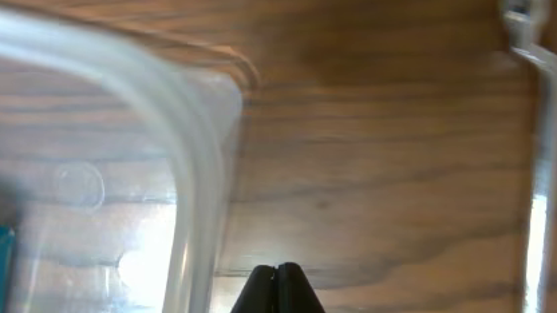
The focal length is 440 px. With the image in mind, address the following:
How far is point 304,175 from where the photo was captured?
15.7cm

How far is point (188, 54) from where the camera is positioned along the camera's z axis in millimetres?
149

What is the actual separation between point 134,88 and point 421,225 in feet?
0.373

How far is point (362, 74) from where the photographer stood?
0.147 metres

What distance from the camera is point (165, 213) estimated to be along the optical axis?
164mm

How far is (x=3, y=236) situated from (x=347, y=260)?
0.433 ft

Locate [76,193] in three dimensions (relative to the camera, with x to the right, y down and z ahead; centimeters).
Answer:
(-7.7, 1.4, 16.5)

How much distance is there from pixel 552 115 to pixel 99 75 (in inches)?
6.15

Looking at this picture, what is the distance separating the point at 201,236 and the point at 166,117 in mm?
47

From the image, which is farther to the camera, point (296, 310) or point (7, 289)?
point (7, 289)

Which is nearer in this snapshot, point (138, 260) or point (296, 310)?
point (296, 310)

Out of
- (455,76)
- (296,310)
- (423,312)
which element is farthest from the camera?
(423,312)

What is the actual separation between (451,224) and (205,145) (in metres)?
0.092

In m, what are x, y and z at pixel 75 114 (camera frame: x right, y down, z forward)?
(-0.075, -0.016, 0.157)

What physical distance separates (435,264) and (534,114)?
6.2cm

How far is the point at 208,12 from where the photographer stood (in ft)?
0.477

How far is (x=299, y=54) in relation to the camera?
146 mm

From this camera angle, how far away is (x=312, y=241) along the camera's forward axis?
0.162m

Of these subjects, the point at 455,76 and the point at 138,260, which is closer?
the point at 455,76

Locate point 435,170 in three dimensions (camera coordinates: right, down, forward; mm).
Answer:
(55, 5, 152)

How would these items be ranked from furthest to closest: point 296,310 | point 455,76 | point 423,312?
point 423,312
point 455,76
point 296,310

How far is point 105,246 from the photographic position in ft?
0.557

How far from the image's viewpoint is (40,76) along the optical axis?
0.508ft
